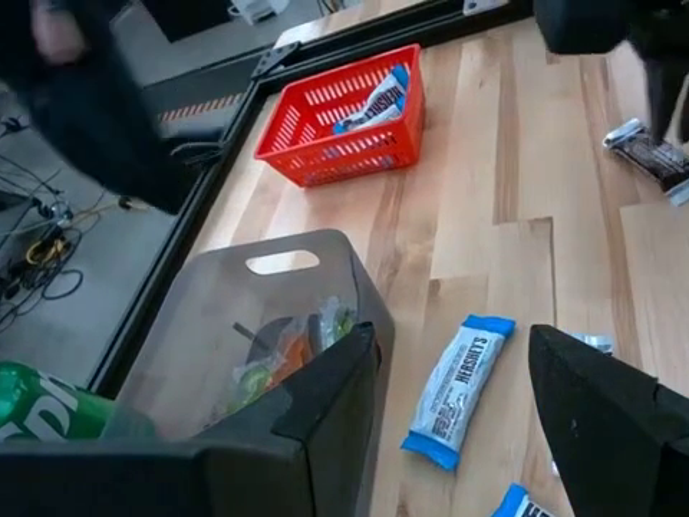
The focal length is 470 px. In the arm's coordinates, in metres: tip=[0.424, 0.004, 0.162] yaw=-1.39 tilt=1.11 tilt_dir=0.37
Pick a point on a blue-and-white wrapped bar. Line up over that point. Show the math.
Blue-and-white wrapped bar: at (454, 391)
Going straight down, the gripper lands at: (553, 511)
Gap right in the image ≈ -0.041 m
Gap up in the image ≈ 0.061 m
Image right, in the arm's axes = (cos(yaw), sin(yaw)) = (cos(-1.39), sin(-1.39)) = (0.180, -0.984)
Image up, in the arm's axes = (-sin(yaw), cos(yaw)) = (0.984, 0.180)
Move = gap right × image right + gap up × image up = -0.041 × (0.180, -0.984) + 0.061 × (0.984, 0.180) = (0.053, 0.051) m
New position = tip + move = (0.424, 0.004) + (0.053, 0.051) = (0.477, 0.055) m
Distance to move = √(0.053² + 0.051²) = 0.074 m
Already lined up (within 0.02 m)? 0.074 ≥ 0.02, so no
